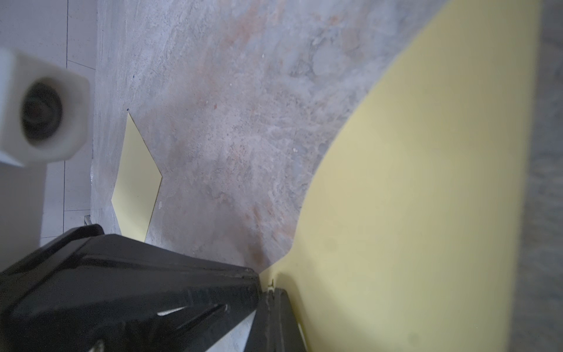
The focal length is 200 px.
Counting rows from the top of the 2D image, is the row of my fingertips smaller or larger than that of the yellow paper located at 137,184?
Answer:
larger
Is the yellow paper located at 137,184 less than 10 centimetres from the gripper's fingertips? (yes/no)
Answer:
no
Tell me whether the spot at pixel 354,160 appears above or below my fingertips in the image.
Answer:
above
